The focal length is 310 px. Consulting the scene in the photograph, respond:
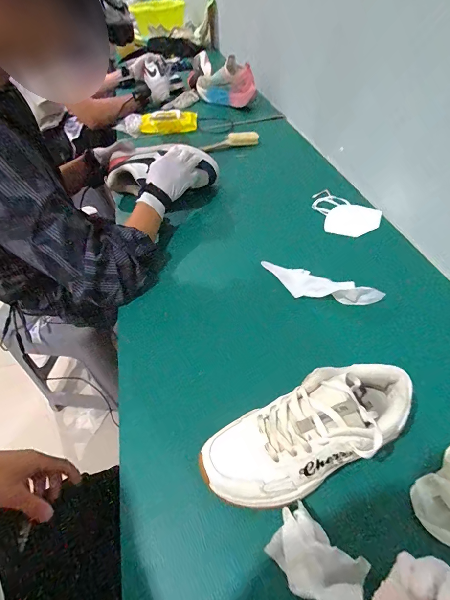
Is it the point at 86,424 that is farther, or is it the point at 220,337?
the point at 86,424

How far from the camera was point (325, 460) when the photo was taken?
0.33 metres

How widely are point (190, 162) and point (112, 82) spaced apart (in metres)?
1.08

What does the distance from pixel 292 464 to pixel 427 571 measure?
0.418ft

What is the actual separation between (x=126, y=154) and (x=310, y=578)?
849mm

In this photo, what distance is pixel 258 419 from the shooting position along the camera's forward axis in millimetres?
349

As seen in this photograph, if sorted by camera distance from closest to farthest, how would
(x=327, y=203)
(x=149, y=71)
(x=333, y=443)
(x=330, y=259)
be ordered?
(x=333, y=443) → (x=330, y=259) → (x=327, y=203) → (x=149, y=71)

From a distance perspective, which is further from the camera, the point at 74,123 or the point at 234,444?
the point at 74,123

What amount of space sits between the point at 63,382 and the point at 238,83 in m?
1.29

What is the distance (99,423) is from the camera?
112.1cm

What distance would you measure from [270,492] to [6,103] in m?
0.94

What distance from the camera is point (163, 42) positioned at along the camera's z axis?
176.0 cm

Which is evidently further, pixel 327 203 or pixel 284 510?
pixel 327 203

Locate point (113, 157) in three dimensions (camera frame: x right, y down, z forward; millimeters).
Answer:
(-285, -364, 783)

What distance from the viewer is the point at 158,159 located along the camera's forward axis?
68.7 centimetres

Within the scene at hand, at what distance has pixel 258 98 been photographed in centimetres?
111.8

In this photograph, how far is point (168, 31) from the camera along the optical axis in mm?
2057

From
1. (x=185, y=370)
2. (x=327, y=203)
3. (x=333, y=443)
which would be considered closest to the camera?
(x=333, y=443)

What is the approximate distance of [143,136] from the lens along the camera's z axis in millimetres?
1054

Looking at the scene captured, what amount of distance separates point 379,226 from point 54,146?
1241 millimetres

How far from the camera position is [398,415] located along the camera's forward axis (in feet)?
1.06

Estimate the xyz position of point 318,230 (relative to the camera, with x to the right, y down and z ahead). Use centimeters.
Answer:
(20.7, -15.4, 67.9)

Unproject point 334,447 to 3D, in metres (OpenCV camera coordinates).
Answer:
(0.114, 0.153, 0.316)
